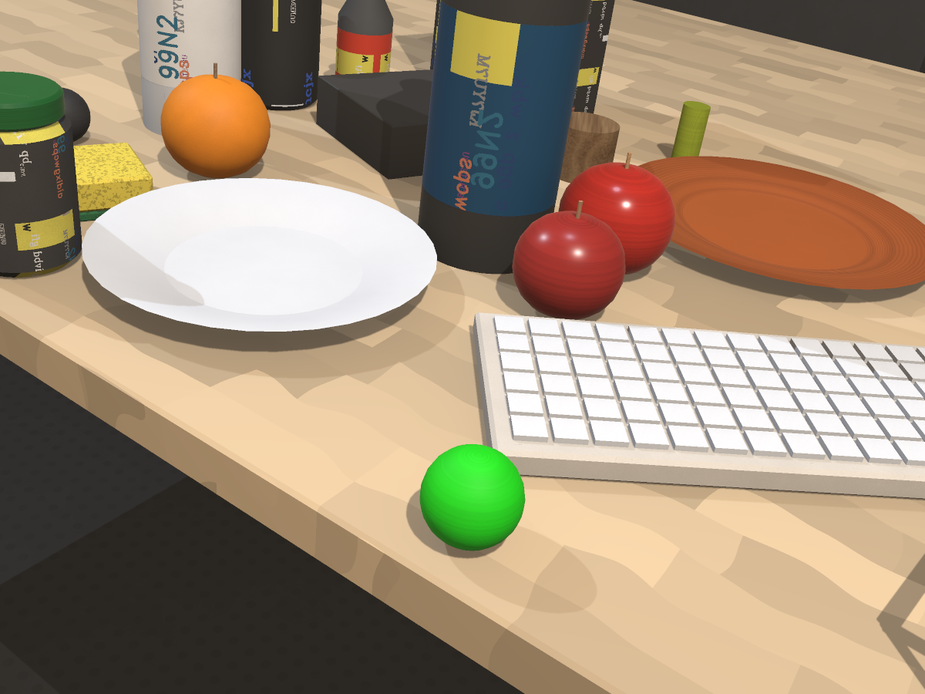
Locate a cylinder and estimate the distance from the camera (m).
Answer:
(588, 143), 0.762 m

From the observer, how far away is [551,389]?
1.592 feet

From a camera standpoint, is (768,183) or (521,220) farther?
(768,183)

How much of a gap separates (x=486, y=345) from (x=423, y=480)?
138mm

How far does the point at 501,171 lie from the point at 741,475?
9.33 inches

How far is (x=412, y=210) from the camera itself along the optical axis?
69.7 cm

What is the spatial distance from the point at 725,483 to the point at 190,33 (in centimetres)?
51.0

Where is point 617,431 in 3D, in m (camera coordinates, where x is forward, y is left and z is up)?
(0.461, -0.073, -0.039)

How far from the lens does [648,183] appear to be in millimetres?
610

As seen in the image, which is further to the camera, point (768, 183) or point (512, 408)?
point (768, 183)

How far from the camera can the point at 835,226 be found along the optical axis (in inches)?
29.74

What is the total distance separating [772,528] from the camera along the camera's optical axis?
0.440 meters

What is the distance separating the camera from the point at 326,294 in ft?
1.865

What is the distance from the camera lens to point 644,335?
544 mm

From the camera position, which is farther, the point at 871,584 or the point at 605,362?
the point at 605,362

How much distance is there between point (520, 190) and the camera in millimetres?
599

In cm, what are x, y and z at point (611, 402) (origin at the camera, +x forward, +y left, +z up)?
(48.2, -7.3, -2.7)

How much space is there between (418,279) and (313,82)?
35.9 centimetres
